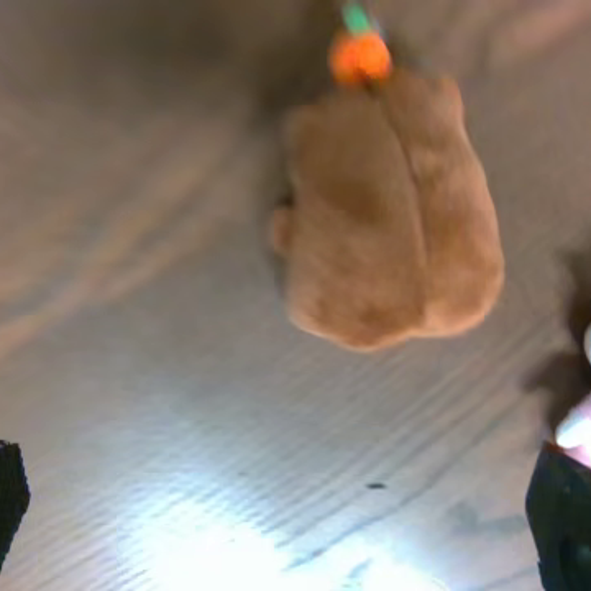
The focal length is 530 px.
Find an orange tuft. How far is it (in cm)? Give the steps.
Pixel: (360, 54)
Opposite edges: (330, 60), (389, 56)
Span in pixels = √((389 - 330)² + (60 - 56)²) = 59 px
Actual span ≈ 2.3 cm
Depth = focal length × actual span / span in pixels = 530 × 2.3 / 59 = 20.7 cm
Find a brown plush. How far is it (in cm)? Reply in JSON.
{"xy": [384, 235], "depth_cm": 17.5}
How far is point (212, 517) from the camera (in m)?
0.26
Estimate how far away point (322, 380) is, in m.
0.26
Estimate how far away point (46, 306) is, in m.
0.25
